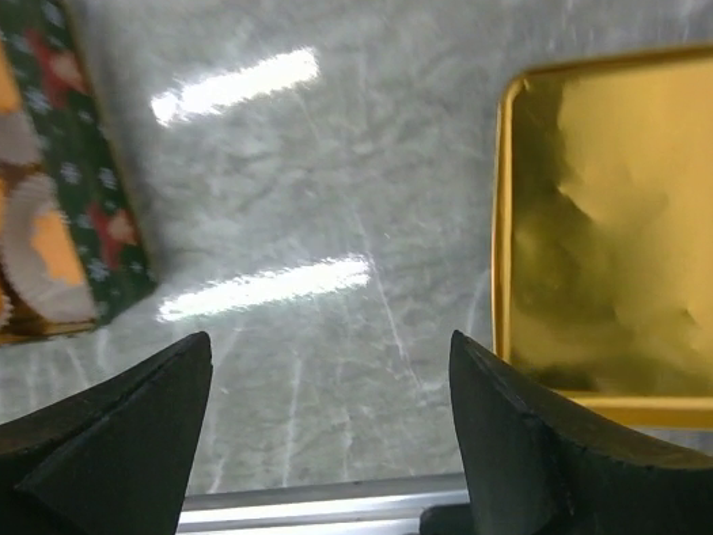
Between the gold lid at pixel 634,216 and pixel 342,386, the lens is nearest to the gold lid at pixel 634,216.
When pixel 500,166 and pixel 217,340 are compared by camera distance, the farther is pixel 217,340.
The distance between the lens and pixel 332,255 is 285 millimetres.
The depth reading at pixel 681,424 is 268 millimetres.
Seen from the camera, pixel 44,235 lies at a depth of 288 millimetres.
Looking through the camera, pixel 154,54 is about 271 millimetres away.
